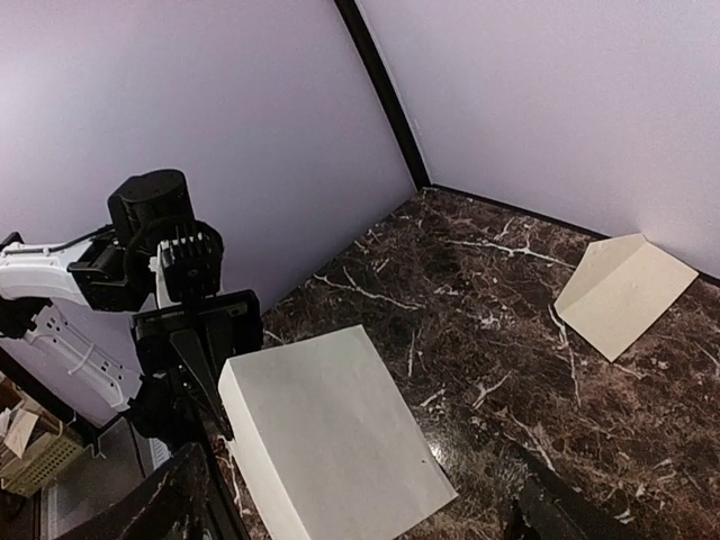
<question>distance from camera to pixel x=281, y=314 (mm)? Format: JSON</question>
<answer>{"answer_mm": 772}</answer>
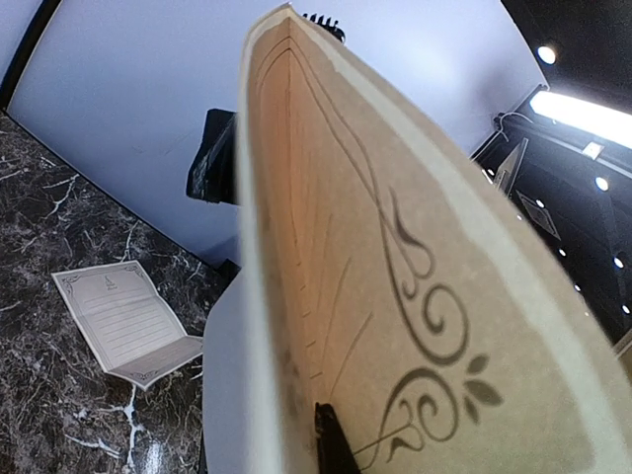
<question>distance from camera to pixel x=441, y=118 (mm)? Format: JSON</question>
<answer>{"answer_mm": 705}</answer>
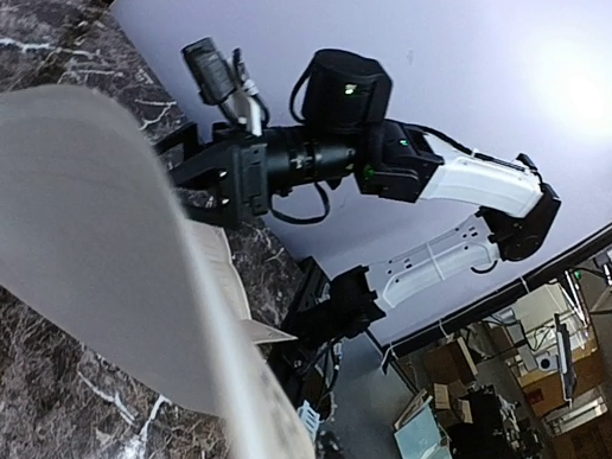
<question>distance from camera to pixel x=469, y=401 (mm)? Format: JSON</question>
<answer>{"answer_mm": 3357}</answer>
